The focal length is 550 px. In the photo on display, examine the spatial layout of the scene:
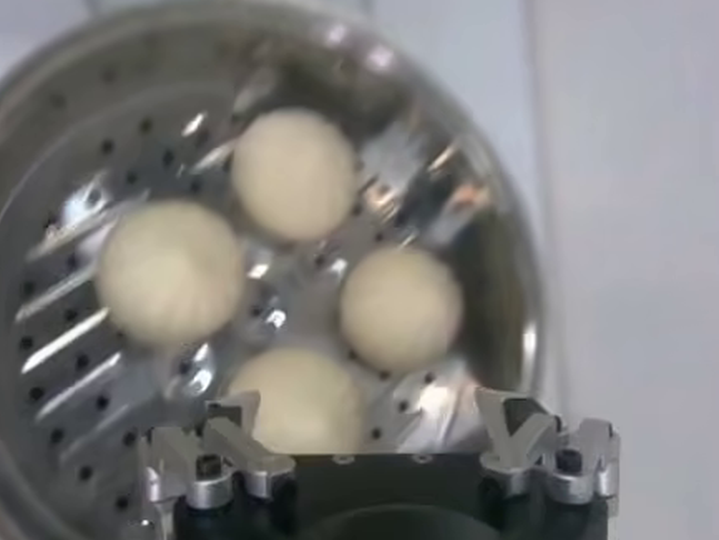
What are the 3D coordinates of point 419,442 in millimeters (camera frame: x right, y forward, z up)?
(35, 330, -104)

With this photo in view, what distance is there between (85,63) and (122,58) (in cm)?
2.4

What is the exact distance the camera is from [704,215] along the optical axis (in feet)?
1.492

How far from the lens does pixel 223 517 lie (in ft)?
0.449

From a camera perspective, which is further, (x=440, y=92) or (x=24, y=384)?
(x=440, y=92)

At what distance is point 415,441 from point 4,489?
212mm

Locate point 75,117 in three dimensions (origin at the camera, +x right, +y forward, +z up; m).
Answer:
(-0.152, 0.290, 0.082)

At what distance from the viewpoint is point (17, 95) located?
230mm

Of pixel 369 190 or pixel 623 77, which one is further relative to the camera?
pixel 623 77

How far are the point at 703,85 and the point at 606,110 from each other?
105 millimetres

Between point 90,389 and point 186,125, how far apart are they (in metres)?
0.160

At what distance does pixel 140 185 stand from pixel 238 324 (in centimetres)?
9.7

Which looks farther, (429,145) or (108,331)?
(429,145)

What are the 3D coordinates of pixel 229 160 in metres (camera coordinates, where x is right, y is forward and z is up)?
(-0.080, 0.335, 0.067)

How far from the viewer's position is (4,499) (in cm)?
23.2

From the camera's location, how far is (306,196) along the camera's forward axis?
1.048 ft

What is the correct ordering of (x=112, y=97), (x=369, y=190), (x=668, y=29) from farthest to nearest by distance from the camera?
1. (x=668, y=29)
2. (x=369, y=190)
3. (x=112, y=97)

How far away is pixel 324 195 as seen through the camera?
32.4 centimetres

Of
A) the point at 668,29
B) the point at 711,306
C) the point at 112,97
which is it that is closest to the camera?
the point at 112,97

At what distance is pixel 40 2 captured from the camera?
0.469m

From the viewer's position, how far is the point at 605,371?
52.4cm

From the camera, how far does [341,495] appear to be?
14.6cm

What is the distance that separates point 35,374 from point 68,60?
150mm
